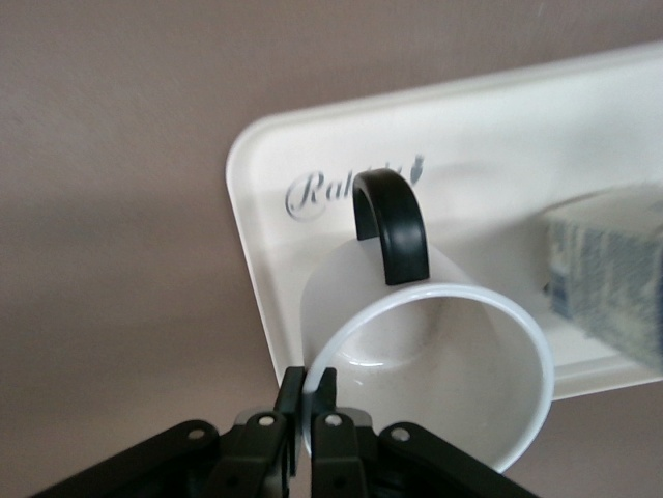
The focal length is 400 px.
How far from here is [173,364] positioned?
0.276 meters

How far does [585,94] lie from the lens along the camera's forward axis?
23.5 cm

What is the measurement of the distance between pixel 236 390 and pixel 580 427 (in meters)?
0.262

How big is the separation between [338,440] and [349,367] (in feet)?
0.384

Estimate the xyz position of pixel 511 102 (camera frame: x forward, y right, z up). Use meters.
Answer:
(0.234, 0.103, 0.088)

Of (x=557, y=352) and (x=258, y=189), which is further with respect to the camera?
(x=557, y=352)

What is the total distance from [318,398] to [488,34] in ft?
0.705

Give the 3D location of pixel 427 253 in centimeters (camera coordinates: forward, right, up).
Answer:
(13.7, 3.1, 0.0)

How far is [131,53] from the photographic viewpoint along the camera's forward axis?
21.9cm

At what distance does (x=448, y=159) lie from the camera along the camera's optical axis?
241 millimetres

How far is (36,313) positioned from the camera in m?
0.261

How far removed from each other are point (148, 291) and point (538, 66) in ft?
0.901

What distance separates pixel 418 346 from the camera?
0.226 m

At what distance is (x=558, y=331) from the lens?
10.98 inches

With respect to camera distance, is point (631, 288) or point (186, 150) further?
point (186, 150)

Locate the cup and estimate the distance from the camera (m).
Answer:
(434,363), 0.216 m

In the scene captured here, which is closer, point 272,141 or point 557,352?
point 272,141

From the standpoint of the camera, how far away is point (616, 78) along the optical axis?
0.764 ft
